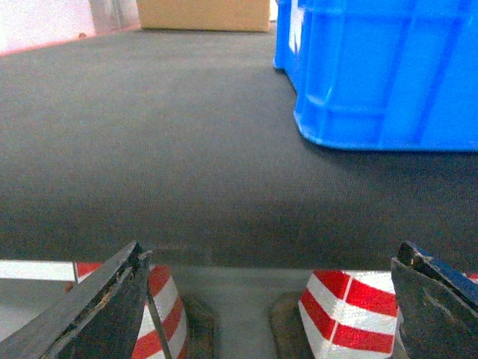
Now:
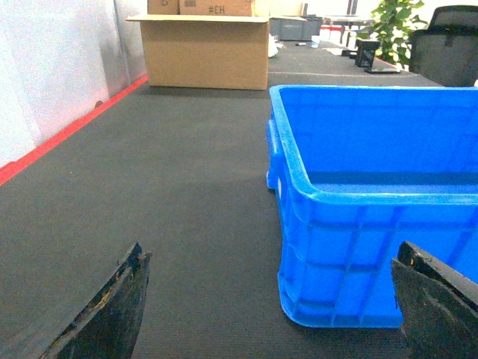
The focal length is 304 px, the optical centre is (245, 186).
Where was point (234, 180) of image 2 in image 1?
[234, 69]
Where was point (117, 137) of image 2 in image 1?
[98, 51]
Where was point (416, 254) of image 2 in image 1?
on the gripper
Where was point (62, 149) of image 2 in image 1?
[30, 55]
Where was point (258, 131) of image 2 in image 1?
[262, 49]
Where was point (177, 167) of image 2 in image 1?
[165, 64]
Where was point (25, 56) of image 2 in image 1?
out of view
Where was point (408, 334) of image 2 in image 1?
on the gripper
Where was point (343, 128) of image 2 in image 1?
out of view
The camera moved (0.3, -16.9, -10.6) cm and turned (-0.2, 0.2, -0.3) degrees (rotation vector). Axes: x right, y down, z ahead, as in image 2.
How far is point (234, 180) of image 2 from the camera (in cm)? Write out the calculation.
Match in image 1: (234, 69)
Lens distortion: small
Corrected for the turn = (234, 69) rotated by (0.2, -0.2, 0.3) degrees = (234, 68)
Shift in y = 68 − 180 = -112 px
Pixels from centre = 68 − 186 = -118 px
Depth = (focal length × move down − pixels from centre × move ahead) ÷ shift = (304 × (-16.9) − (-118) × (-10.6)) ÷ (-112) = (-5137.6 − 1250.8) ÷ (-112) = -6388.4 ÷ (-112) = 57.0 cm
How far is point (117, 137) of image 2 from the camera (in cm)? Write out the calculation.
Match in image 1: (98, 51)
Lens distortion: small
Corrected for the turn = (98, 51) rotated by (0.2, -0.2, 0.3) degrees = (97, 49)
Shift in y = 49 − 137 = -88 px
Pixels from centre = 49 − 186 = -137 px
Depth = (focal length × move down − pixels from centre × move ahead) ÷ shift = (304 × (-16.9) − (-137) × (-10.6)) ÷ (-88) = (-5137.6 − 1452.2) ÷ (-88) = -6589.8 ÷ (-88) = 74.9 cm
